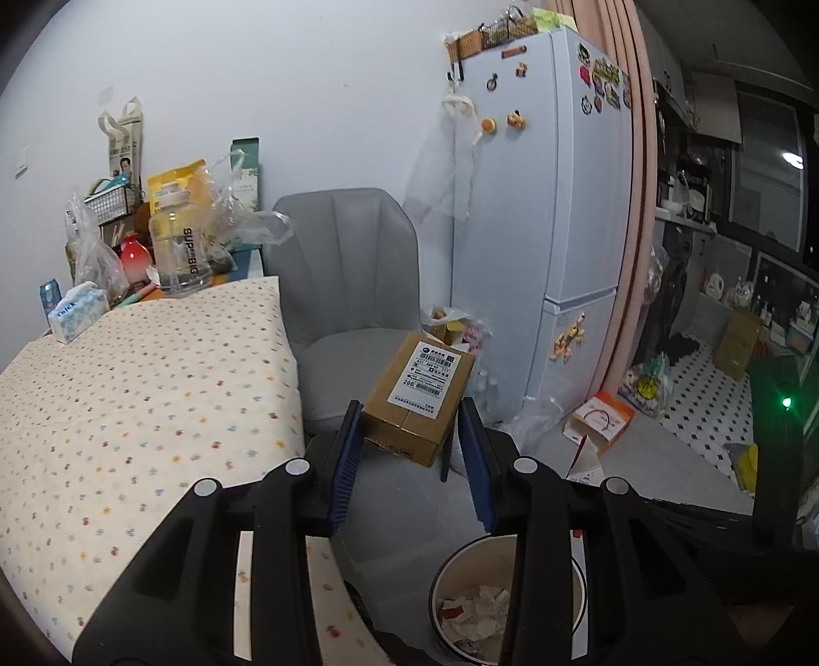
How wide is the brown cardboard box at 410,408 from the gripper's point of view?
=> 32 mm
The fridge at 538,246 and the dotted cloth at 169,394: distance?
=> 939 mm
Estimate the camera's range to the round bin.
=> 433 mm
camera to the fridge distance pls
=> 867 mm
